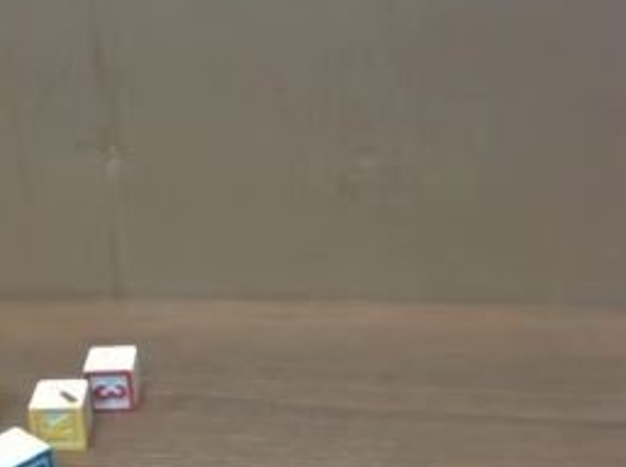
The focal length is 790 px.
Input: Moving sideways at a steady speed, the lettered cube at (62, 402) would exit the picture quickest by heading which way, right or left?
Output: Left
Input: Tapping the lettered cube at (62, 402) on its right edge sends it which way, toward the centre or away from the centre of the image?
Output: Away from the centre
